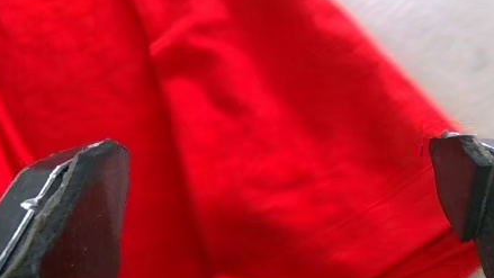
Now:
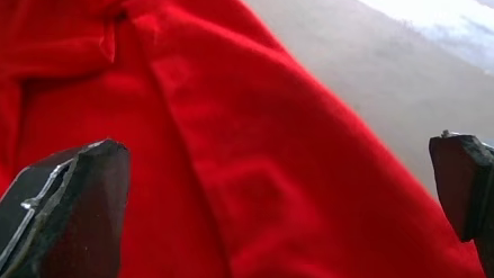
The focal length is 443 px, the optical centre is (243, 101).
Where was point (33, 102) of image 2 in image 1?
out of view
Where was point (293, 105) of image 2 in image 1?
out of view
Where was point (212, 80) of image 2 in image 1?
out of view
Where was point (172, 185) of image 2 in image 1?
out of view
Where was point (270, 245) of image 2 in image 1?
[178, 28]
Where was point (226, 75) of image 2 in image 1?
out of view
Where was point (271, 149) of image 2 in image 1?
out of view
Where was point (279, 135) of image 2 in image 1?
out of view
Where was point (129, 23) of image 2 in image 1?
out of view
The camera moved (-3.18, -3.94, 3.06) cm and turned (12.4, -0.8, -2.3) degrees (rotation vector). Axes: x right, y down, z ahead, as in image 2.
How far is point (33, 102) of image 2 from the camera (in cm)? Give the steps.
Match in image 1: out of view, so can't triangulate
Depth ≈ 20.8 cm
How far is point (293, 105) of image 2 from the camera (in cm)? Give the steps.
Match in image 1: out of view, so can't triangulate
Depth ≈ 19.0 cm
